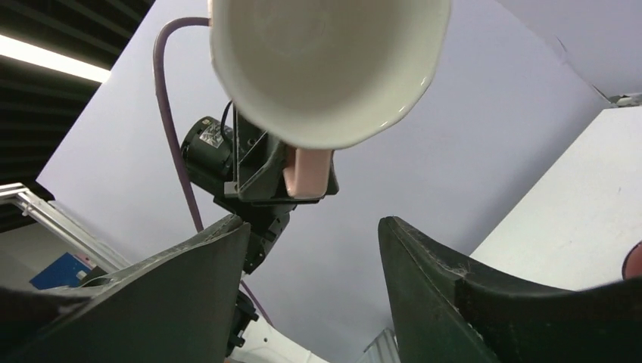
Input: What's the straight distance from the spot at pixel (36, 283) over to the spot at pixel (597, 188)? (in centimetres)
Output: ~357.4 cm.
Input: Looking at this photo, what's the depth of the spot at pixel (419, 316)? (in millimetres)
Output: ~92 mm.
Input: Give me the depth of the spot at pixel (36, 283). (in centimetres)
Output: ~264.6 cm.
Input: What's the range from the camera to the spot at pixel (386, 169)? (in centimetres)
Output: ~77.4 cm.
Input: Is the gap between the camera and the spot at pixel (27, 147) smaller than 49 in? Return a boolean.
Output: False
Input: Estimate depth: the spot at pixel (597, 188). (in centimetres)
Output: ~58.3 cm.
